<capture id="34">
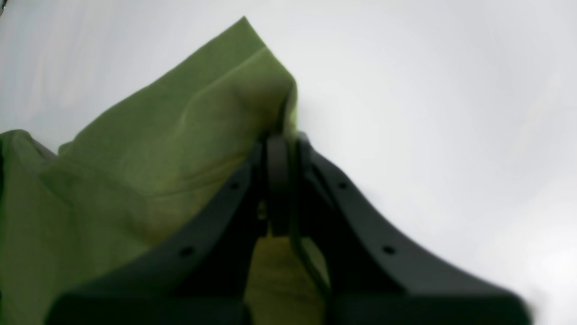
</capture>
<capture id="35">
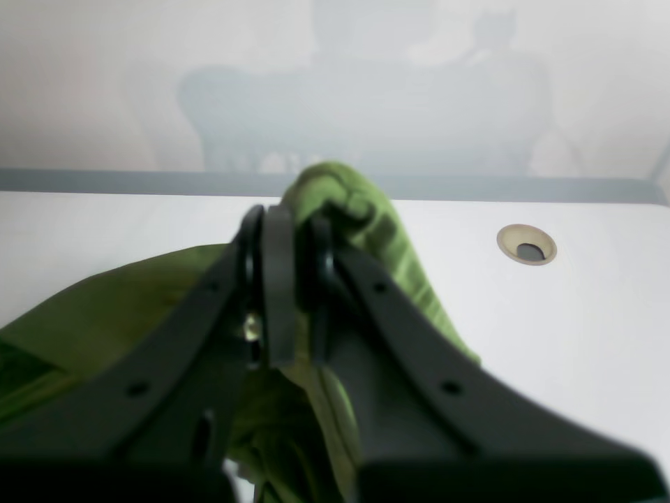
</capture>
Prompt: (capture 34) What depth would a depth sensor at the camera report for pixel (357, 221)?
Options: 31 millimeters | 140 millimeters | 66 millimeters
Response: 66 millimeters

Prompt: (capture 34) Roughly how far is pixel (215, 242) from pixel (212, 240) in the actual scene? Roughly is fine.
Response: 1 millimeter

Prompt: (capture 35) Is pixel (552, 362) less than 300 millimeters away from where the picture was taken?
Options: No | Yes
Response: No

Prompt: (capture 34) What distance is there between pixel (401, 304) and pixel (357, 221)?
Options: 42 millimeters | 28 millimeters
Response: 28 millimeters

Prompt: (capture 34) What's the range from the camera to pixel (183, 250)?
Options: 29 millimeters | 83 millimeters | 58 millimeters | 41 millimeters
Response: 58 millimeters

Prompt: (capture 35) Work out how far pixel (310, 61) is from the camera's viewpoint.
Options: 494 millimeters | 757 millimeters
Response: 494 millimeters

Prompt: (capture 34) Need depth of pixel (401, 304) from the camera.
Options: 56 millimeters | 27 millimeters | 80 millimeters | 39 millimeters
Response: 39 millimeters

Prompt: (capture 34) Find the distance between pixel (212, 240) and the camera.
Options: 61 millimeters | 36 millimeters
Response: 61 millimeters

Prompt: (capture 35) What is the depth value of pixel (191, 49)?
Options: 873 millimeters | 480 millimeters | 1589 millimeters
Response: 480 millimeters

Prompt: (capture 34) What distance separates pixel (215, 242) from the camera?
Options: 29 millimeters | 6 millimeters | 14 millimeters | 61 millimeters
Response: 61 millimeters

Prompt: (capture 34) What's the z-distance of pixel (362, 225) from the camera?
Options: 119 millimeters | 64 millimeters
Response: 64 millimeters

